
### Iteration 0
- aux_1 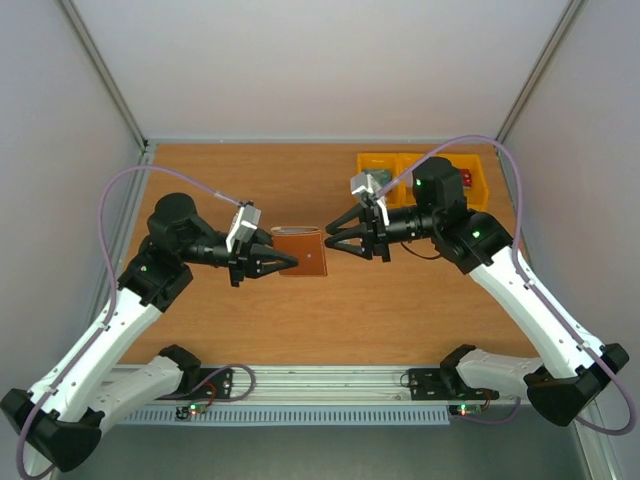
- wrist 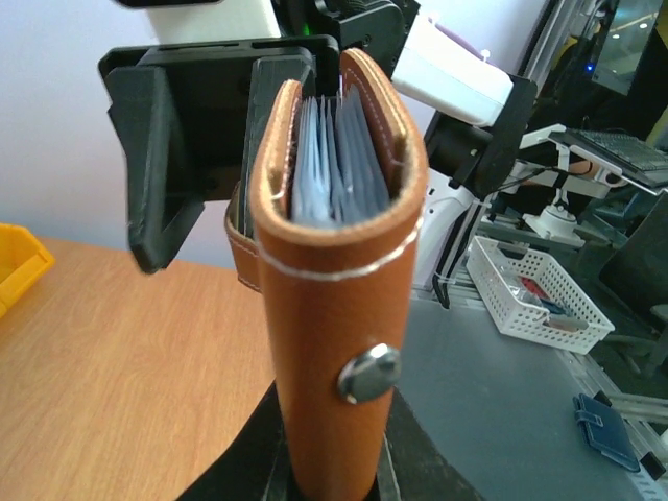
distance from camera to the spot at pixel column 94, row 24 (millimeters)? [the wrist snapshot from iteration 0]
602mm.


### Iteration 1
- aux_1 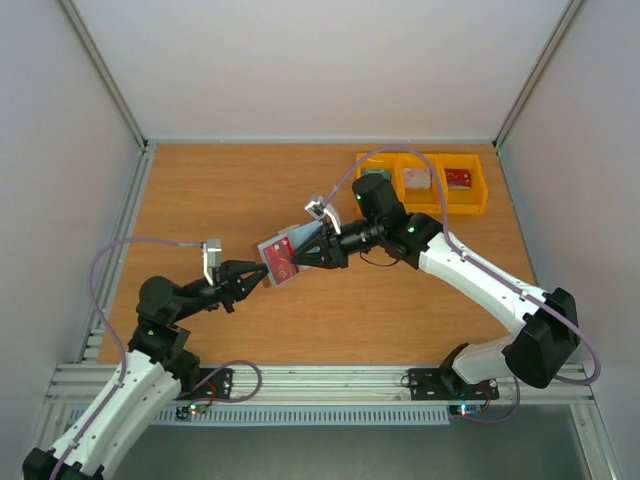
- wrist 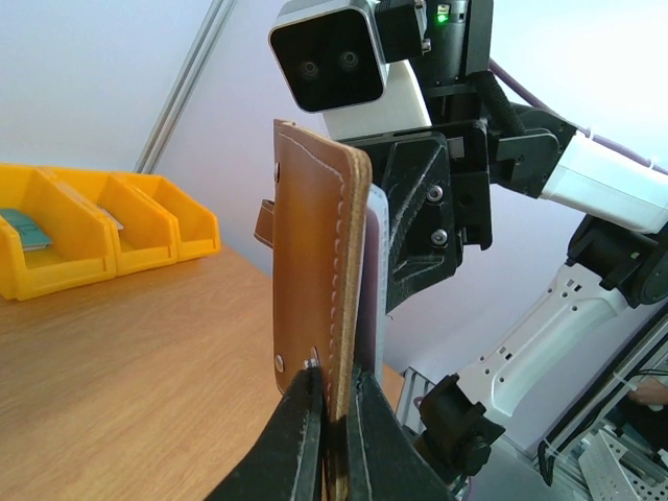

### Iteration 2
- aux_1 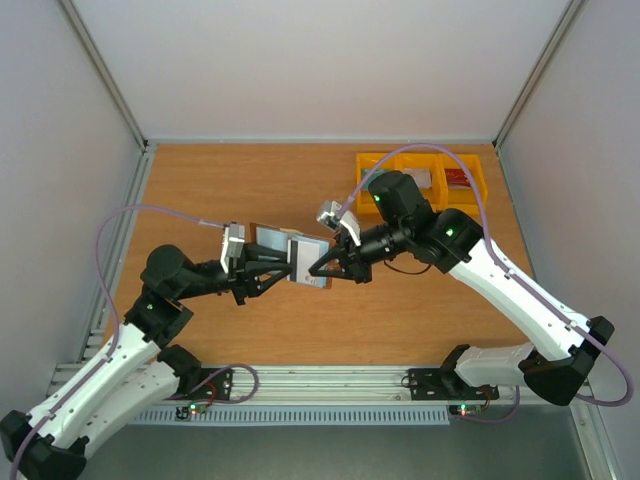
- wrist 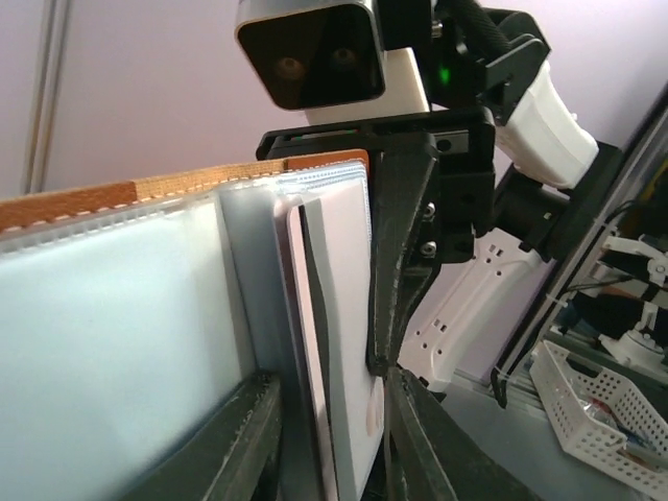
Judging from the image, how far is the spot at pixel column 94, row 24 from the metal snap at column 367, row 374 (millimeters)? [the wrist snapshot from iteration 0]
About 745mm.

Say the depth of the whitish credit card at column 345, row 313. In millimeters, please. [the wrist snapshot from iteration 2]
About 103mm from the camera.

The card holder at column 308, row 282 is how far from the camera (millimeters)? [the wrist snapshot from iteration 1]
101mm, roughly.

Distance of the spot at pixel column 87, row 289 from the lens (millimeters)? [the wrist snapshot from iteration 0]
Somewhere near 637mm.

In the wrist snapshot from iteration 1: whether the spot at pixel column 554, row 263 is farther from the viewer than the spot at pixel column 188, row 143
no

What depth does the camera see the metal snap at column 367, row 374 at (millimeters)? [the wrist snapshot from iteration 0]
The camera is 46mm from the metal snap at column 367, row 374.

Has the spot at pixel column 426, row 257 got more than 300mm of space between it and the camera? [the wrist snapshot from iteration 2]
no

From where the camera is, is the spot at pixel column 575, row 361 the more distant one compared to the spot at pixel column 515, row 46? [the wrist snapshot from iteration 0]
yes

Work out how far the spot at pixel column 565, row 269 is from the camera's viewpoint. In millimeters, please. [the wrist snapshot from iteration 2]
I'd say 703mm.

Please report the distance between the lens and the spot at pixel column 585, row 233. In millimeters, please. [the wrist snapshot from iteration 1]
Estimated at 447mm.

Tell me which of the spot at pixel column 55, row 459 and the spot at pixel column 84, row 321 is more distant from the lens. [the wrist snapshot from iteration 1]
The spot at pixel column 84, row 321 is farther.

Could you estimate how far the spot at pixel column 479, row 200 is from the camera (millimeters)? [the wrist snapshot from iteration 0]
It's roughly 785mm from the lens.

